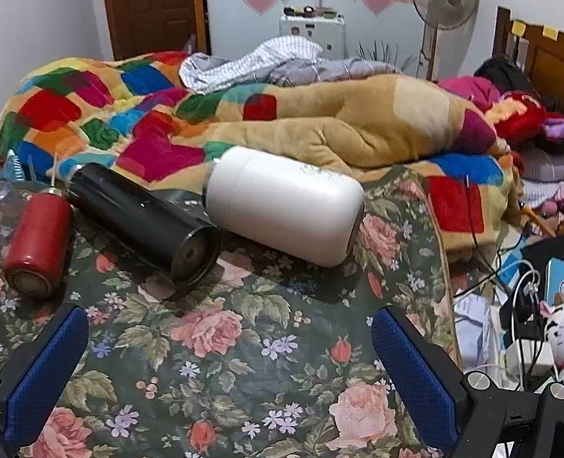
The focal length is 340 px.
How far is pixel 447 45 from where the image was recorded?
66.53 inches

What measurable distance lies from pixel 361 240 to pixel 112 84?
85.2cm

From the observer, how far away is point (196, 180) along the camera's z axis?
20.82 inches

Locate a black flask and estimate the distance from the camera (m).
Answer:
(149,230), 0.267 m

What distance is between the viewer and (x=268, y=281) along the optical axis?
0.992 ft

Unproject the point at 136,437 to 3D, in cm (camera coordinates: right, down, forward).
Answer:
(-9.7, 15.3, 19.2)

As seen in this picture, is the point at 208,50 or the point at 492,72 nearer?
the point at 492,72

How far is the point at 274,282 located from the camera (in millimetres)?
302

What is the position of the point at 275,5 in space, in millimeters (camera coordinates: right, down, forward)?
(13, -1341, 1716)

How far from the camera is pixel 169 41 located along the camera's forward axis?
2315mm

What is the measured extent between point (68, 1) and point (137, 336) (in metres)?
2.600

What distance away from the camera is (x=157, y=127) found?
0.632 m

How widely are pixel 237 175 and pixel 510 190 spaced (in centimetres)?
68.5

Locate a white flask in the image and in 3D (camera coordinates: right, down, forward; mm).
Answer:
[284,204], at (2, -20, 276)

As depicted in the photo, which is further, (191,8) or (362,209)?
(191,8)

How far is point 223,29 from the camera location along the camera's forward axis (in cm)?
180.9

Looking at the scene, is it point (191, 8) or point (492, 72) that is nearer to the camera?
point (492, 72)

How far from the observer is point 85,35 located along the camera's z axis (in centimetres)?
197.8

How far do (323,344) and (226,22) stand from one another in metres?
2.069

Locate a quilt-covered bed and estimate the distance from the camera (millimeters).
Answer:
(237, 121), 738 millimeters
